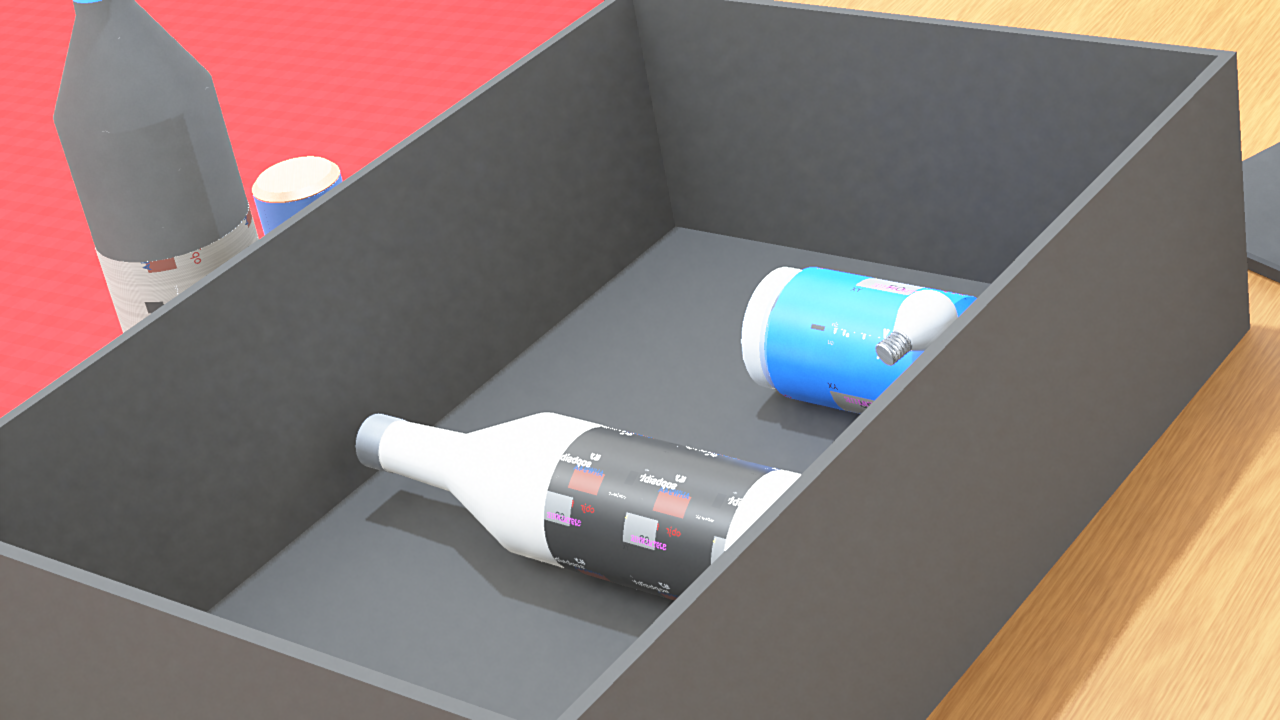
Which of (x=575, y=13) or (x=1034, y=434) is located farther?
(x=575, y=13)

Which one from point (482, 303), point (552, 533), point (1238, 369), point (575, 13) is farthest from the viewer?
point (575, 13)

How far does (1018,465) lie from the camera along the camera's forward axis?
112.3 cm

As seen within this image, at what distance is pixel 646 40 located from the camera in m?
1.478

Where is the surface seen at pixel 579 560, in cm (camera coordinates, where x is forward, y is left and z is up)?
(119.3, 3.0, -10.1)

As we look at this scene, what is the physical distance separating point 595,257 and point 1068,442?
0.413 meters

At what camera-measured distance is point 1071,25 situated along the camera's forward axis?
1715 mm

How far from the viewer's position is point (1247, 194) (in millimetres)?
1435

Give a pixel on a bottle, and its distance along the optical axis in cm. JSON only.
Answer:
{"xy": [586, 493], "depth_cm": 117.8}

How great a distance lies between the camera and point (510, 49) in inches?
164.39

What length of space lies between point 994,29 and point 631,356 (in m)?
0.288

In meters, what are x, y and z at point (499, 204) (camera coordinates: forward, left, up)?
(1.399, 0.083, 0.092)

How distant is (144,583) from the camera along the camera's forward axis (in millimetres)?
1223

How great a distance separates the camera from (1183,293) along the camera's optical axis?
4.081 feet

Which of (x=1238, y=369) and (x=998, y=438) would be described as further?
(x=1238, y=369)

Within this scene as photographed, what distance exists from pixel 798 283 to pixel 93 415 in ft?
1.268

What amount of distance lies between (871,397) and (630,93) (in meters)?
0.310

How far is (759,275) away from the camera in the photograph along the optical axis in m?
1.472
